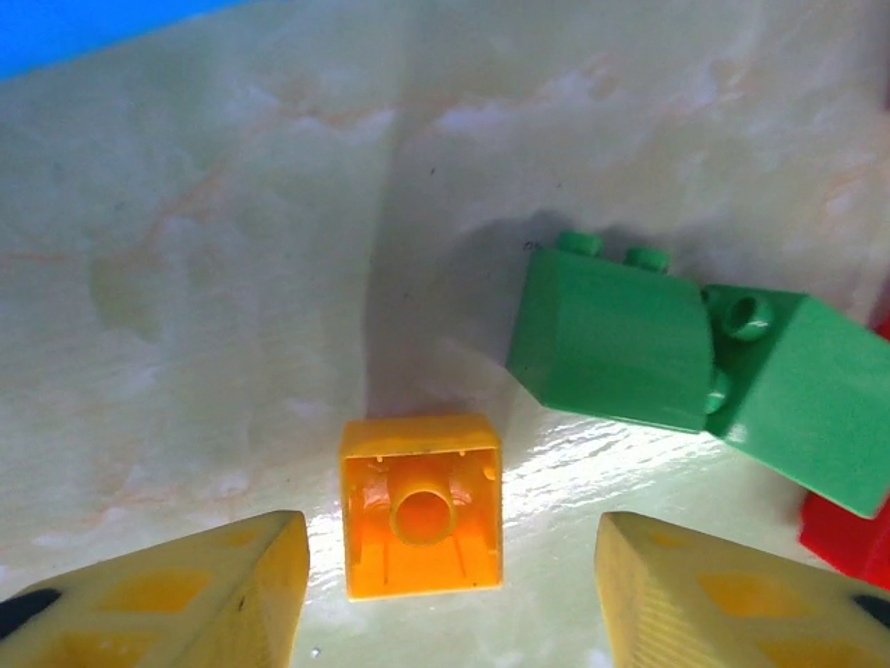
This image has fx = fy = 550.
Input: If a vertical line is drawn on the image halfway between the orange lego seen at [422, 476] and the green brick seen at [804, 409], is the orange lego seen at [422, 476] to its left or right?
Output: left
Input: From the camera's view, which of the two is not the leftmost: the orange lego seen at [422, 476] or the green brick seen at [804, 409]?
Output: the green brick
